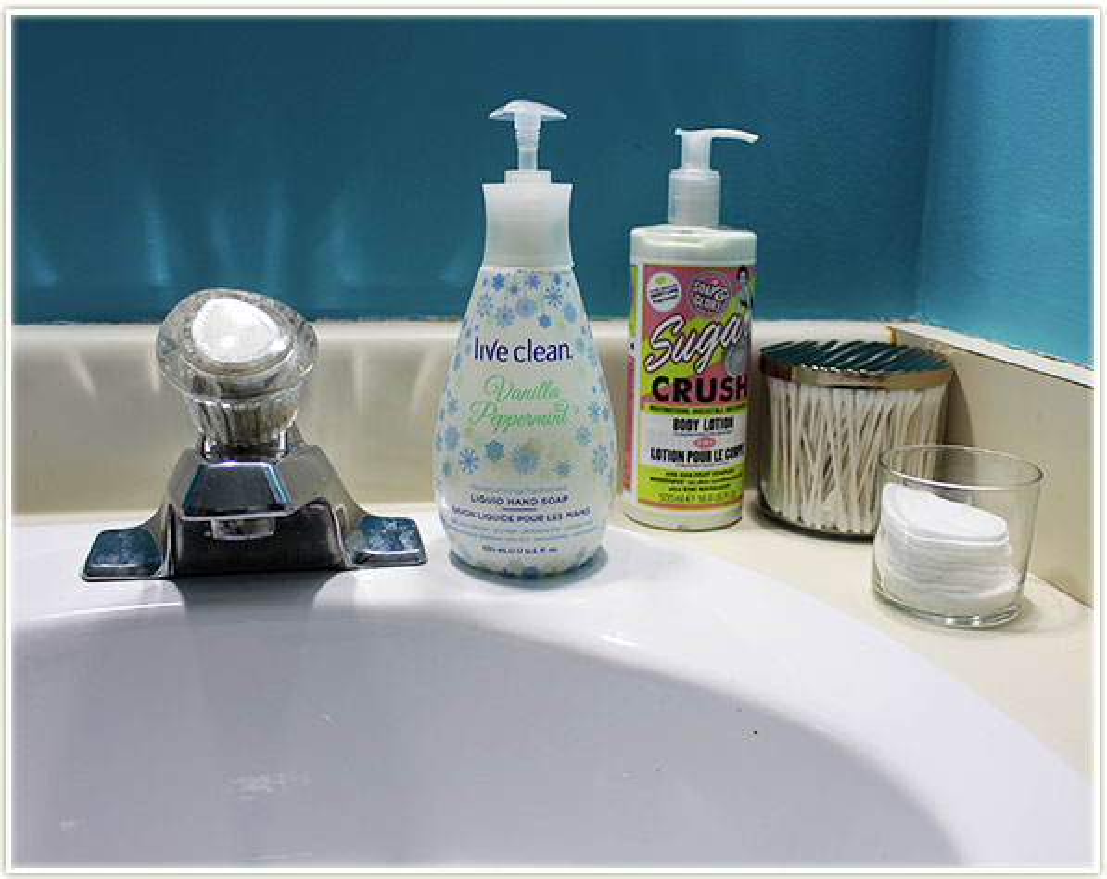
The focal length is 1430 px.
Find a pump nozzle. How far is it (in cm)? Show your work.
Location: (698, 177)
Edge pixels: (685, 225), (712, 128)
Span in the image = √((712 − 685)² + (225 − 128)²) = 101 px
Physical span ≈ 4.9 cm
Distance from the camera = focal length × physical span / span in the image = 1430 × 4.9 / 101 = 69.4 cm
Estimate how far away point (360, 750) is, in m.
0.632
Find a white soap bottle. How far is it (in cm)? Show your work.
Location: (523, 386)
Edge pixels: (523, 575), (527, 101)
Span in the image = √((527 − 523)² + (575 − 101)²) = 474 px
Physical span ≈ 21.0 cm
Distance from the camera = focal length × physical span / span in the image = 1430 × 21.0 / 474 = 63.4 cm
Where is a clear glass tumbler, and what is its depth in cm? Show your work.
Location: (954, 533)
Edge pixels: (950, 624), (957, 445)
Span in the image = √((957 − 950)² + (624 − 445)²) = 179 px
Physical span ≈ 7.9 cm
Distance from the camera = focal length × physical span / span in the image = 1430 × 7.9 / 179 = 63.1 cm
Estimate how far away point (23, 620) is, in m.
0.622
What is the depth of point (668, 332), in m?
0.701
